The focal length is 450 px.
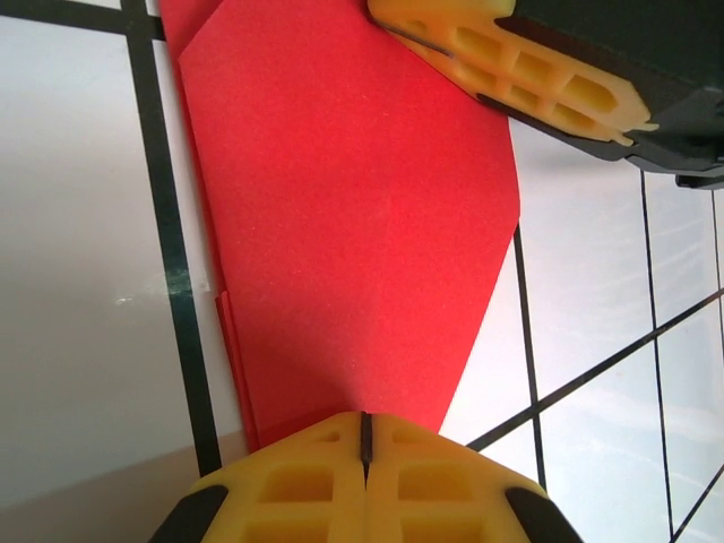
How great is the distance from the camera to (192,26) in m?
0.077

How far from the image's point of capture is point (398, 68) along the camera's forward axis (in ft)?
0.346

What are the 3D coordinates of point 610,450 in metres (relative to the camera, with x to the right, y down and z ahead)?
(0.097, 0.069, 0.172)

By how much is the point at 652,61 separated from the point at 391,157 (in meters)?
0.052

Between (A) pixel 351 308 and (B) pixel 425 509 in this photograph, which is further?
(A) pixel 351 308

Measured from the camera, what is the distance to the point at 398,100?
106mm

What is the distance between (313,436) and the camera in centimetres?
8.0

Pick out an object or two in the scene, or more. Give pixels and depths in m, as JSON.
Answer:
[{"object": "paper", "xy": [341, 225], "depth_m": 0.095}]

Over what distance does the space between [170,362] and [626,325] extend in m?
0.178

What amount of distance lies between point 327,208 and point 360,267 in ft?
0.049

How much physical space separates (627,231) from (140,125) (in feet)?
0.607

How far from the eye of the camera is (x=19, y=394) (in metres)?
0.063

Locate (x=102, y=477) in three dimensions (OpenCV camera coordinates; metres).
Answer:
(-0.040, 0.032, 0.069)

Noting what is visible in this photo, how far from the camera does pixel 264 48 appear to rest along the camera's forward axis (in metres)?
0.085

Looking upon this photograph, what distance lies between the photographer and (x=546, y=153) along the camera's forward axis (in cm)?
14.7

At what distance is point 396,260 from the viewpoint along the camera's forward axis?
0.105 m

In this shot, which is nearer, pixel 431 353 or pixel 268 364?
pixel 268 364

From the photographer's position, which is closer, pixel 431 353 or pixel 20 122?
pixel 20 122
